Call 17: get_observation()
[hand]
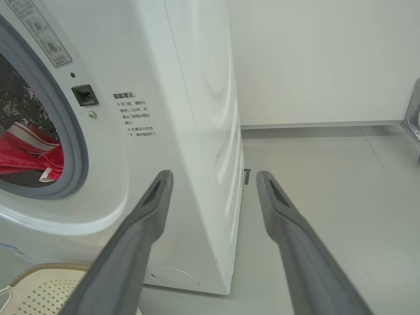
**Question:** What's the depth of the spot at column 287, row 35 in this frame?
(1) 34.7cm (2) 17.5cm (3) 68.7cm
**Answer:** (3)

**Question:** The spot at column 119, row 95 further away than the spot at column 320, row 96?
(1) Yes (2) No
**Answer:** (2)

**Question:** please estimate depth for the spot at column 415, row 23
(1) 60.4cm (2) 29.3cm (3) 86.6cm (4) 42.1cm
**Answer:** (1)

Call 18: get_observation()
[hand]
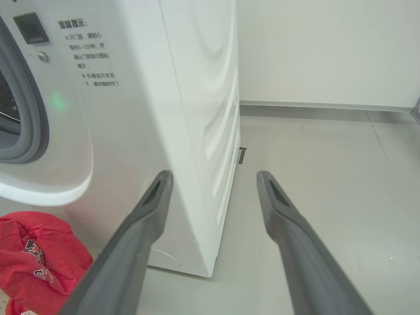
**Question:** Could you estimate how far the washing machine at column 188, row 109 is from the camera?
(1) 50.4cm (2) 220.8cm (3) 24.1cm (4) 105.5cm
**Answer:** (3)

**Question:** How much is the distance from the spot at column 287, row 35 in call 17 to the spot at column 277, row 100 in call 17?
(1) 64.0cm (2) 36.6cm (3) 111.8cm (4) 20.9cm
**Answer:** (4)

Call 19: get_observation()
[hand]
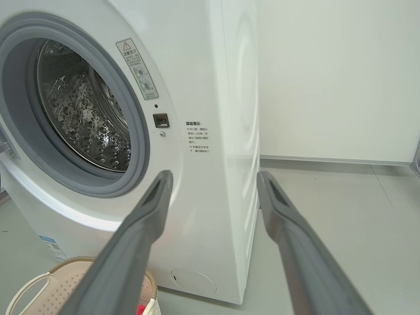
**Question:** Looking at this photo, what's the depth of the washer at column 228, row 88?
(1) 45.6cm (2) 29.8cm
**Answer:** (2)

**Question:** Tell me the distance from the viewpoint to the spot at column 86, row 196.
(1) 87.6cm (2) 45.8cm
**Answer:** (2)

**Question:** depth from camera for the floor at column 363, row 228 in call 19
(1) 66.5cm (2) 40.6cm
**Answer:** (1)

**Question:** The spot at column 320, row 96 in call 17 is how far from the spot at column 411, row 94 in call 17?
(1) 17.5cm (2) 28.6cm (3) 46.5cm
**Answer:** (2)

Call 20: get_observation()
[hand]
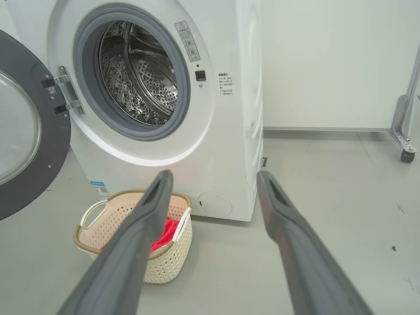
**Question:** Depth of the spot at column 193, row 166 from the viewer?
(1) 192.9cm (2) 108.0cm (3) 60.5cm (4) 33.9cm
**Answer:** (3)

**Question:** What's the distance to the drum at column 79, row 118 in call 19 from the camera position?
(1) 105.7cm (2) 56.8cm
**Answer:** (2)

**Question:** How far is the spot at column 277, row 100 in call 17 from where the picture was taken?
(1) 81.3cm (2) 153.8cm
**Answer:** (1)

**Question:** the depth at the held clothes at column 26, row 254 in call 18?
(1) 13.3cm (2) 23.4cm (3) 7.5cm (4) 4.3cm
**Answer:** (2)

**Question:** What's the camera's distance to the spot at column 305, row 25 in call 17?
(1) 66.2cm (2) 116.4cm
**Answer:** (1)

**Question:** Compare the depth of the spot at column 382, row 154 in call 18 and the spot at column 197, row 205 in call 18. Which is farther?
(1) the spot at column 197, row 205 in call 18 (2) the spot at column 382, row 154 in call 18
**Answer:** (2)

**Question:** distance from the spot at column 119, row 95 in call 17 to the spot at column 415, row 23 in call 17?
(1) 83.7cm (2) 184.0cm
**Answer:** (1)

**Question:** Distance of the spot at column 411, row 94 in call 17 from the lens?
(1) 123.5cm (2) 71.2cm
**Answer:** (2)

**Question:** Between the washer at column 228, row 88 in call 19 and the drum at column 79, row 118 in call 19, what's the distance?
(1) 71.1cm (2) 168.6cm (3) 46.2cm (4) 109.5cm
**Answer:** (3)

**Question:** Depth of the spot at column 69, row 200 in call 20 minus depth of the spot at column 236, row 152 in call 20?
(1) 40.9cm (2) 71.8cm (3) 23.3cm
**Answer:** (1)

